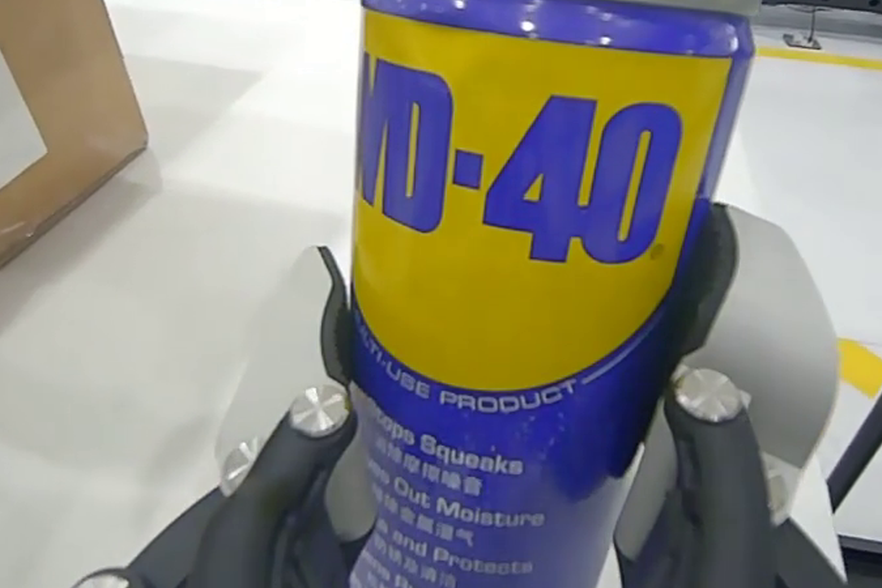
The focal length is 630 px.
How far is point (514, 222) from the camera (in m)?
0.085
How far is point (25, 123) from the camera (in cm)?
27.4
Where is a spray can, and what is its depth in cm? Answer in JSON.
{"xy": [558, 50], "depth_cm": 7.6}
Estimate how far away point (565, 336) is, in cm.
9.2
